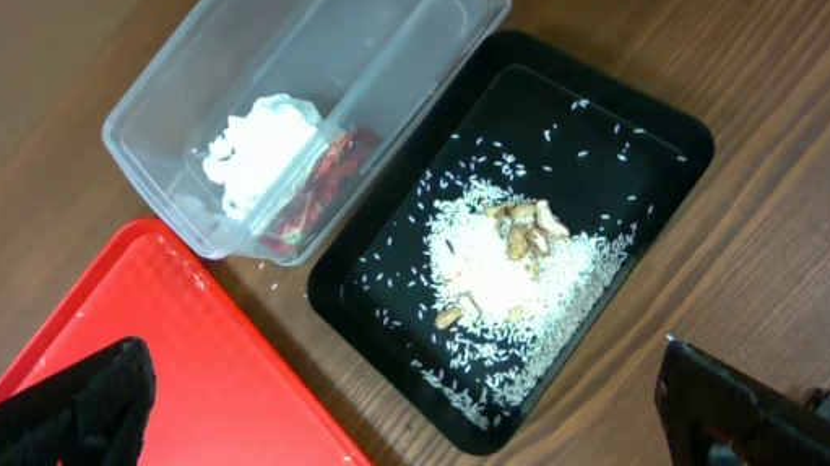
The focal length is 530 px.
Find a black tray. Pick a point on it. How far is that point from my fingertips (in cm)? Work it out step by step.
Where the fingertips would meet: pixel (403, 366), depth ≈ 9.5 cm
Black tray: pixel (518, 85), depth ≈ 43.5 cm
Forward = object depth − fingertip depth = 43.5 − 9.5 = 34.0 cm
Right of the fingertips ≈ 9.5 cm
Down from the fingertips ≈ -10.7 cm
Distance = √(forward² + right² + down²) = √(34.0² + 9.5² + (-10.7)²) = 36.9 cm
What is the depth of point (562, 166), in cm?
40.4
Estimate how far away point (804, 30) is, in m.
0.375
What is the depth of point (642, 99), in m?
0.362
